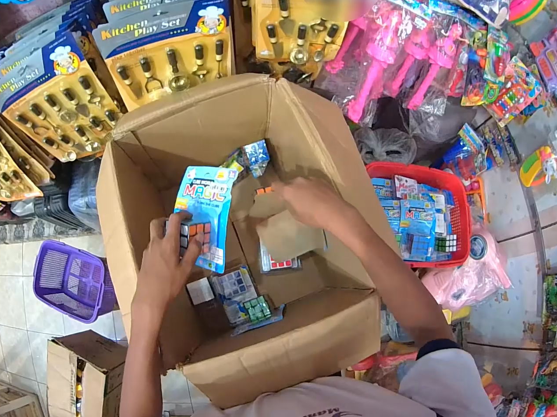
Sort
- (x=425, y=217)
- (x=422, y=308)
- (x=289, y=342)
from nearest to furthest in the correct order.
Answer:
(x=422, y=308) → (x=289, y=342) → (x=425, y=217)

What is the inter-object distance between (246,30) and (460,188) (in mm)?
825

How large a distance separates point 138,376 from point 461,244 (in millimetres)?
915

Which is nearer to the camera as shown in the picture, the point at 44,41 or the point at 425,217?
the point at 44,41

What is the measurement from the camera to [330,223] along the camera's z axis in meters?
0.37

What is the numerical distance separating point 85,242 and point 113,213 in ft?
4.14

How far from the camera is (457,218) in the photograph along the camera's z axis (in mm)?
756

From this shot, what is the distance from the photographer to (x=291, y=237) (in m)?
0.63

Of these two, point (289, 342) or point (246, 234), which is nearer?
point (289, 342)

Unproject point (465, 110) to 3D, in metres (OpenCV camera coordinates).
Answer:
(0.877, -0.433, 0.962)

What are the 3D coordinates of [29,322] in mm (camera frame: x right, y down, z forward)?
(-1718, 843, 1148)

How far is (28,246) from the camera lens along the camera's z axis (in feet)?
4.37

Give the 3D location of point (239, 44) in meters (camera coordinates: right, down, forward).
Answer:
(-0.104, -0.505, 0.709)

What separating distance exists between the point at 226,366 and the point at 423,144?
124.4 cm

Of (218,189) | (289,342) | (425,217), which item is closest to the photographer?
(289,342)

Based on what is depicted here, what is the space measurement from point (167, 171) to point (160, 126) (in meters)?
0.21

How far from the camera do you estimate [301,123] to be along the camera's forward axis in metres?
0.48

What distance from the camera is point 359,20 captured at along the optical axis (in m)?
0.57

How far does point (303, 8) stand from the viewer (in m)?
0.47

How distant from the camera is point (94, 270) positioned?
1.06 m

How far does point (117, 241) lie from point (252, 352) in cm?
29.1

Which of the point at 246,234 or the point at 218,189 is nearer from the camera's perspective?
the point at 218,189

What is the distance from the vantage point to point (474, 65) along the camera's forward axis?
23.02 inches
